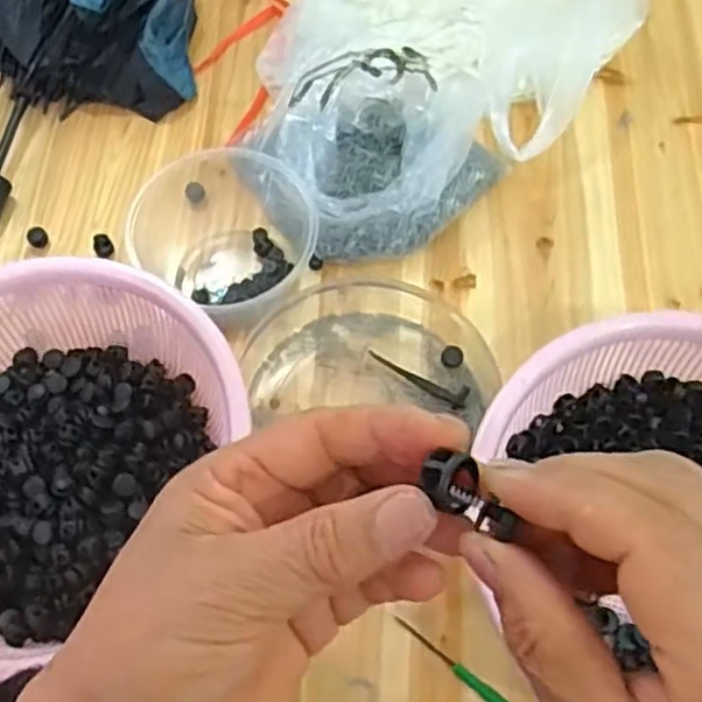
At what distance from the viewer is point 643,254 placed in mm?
710

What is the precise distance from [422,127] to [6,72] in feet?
1.350

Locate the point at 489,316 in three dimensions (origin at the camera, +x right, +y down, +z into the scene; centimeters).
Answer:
(11.6, -2.9, 67.8)

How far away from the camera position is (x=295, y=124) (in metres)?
0.676

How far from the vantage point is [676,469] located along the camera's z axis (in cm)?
20.5

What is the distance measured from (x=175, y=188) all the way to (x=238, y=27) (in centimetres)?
20.8

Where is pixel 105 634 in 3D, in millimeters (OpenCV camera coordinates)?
(-68, 78, 221)

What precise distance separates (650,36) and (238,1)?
423 mm

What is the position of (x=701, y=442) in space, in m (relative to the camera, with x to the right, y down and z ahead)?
(0.255, 0.066, 0.599)

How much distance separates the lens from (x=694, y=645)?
0.576ft

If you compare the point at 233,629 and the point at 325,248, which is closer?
the point at 233,629

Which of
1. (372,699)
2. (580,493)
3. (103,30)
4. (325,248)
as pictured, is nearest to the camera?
(580,493)

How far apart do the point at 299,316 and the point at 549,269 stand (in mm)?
221

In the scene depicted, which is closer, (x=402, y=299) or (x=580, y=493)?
(x=580, y=493)

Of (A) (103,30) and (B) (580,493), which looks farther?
(A) (103,30)

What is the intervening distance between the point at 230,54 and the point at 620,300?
45.0 centimetres

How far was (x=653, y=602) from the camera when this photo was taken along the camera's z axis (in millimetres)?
181

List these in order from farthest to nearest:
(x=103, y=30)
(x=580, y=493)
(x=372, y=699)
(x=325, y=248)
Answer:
(x=103, y=30)
(x=325, y=248)
(x=372, y=699)
(x=580, y=493)

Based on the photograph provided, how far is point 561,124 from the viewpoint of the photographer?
27.90 inches

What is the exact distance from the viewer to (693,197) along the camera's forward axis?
2.419 ft

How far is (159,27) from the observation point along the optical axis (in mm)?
776

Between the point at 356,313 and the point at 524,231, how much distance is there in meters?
0.171

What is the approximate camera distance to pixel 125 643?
8.51 inches
